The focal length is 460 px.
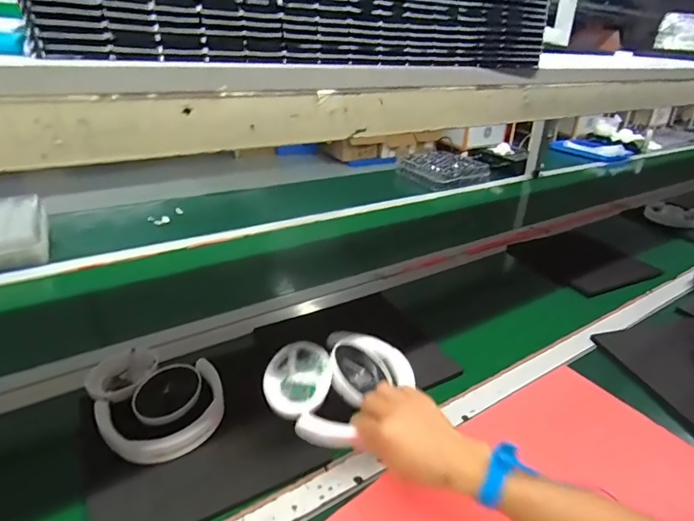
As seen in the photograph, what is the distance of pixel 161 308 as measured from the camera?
4.497ft

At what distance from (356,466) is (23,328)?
0.983 m

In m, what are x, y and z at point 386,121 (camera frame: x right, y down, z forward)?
(0.037, -0.123, 0.403)

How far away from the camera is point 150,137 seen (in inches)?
12.19

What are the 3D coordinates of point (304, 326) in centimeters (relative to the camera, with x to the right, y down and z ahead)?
(-7.5, 12.0, 83.8)

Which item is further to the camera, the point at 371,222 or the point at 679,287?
the point at 371,222

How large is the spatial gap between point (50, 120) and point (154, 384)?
0.454m

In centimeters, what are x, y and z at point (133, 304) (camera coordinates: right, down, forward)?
(-58.9, 12.4, 132.2)

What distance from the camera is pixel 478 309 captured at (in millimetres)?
1068

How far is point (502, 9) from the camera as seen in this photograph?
0.429 meters

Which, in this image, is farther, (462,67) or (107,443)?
(107,443)

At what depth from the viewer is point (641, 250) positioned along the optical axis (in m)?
1.227

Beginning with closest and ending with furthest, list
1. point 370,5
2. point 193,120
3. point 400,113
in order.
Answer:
1. point 193,120
2. point 370,5
3. point 400,113

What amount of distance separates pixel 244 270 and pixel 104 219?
0.413 m

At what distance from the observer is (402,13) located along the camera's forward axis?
37.9cm

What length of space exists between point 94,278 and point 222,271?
0.399 m

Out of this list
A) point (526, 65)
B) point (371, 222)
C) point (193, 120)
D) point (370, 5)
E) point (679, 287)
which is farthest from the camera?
point (371, 222)

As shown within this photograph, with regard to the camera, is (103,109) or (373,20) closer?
(103,109)

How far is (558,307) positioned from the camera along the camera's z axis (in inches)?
38.68

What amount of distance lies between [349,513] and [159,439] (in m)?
0.253

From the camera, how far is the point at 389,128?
1.331 feet

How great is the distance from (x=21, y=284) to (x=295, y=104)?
0.918 meters

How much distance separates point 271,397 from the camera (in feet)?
1.787
